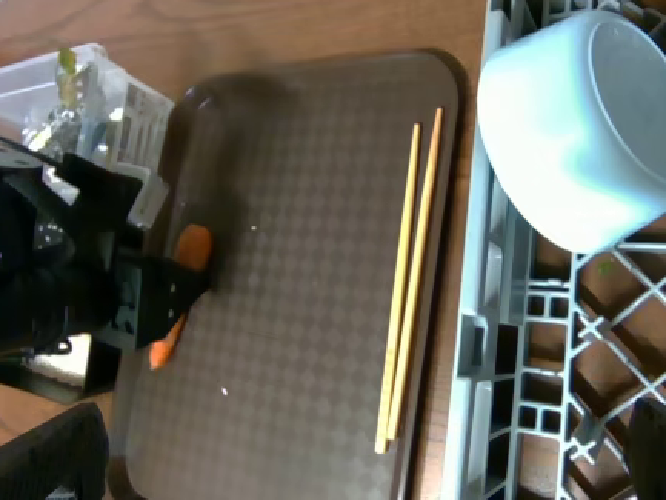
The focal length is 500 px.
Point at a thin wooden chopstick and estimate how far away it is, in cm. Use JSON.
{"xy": [416, 133], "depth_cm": 37.5}
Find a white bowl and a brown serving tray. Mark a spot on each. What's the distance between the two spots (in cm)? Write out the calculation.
White bowl: at (586, 117), depth ≈ 20.2 cm
Brown serving tray: at (245, 462), depth ≈ 40.1 cm
Offset in the image plane ≈ 29.1 cm
Depth offset = 40.1 − 20.2 = 19.9 cm
Total distance = √(offset in the image plane² + depth offset²) = √(29.1² + 19.9²) = 35.3 cm
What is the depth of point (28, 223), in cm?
28.9
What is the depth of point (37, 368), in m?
0.545
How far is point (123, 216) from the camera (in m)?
0.365
